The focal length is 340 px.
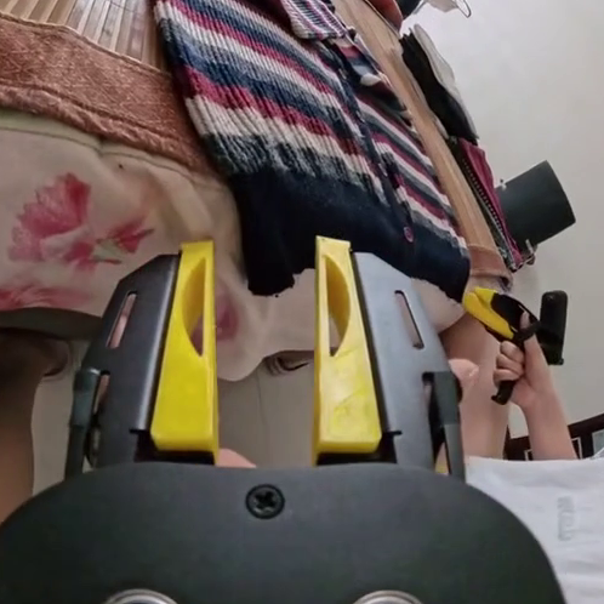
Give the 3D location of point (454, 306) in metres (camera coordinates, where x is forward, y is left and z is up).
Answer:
(0.754, -0.350, -0.018)

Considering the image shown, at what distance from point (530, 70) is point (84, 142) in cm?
491.4

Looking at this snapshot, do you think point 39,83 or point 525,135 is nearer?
point 39,83

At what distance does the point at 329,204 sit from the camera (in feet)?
1.058

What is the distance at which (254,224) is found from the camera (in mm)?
250

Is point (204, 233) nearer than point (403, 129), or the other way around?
point (204, 233)

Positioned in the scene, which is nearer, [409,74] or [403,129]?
[403,129]

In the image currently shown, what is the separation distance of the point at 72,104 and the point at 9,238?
93 mm

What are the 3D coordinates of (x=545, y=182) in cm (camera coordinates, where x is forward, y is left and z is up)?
(270.8, -238.1, 101.9)

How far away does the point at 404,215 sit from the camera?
491 mm

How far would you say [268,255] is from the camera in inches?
10.45

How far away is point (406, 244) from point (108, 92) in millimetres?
409

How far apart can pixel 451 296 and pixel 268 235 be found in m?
0.552

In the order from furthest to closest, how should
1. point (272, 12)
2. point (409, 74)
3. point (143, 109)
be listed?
point (409, 74)
point (272, 12)
point (143, 109)

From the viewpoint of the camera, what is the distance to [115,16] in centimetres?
18.9

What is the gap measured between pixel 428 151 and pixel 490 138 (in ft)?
11.592

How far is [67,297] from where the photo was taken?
243 mm

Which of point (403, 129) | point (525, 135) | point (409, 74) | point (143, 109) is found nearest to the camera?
point (143, 109)

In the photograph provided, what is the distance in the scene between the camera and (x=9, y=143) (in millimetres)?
127

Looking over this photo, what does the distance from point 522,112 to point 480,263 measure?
3.789 m

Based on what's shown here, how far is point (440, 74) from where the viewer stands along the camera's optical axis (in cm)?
111.5

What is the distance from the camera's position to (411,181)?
61.9cm

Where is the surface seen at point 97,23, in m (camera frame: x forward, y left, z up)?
(0.174, 0.156, 0.211)
